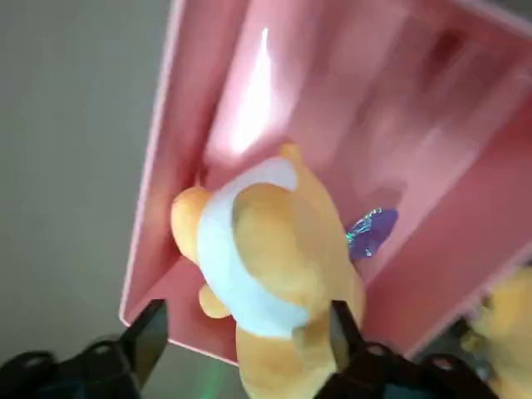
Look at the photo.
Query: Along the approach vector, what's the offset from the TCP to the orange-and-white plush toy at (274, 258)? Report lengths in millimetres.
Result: 14 mm
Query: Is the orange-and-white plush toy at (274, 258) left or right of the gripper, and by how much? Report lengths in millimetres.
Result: 12 mm to the right
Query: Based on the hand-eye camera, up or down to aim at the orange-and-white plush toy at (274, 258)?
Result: up
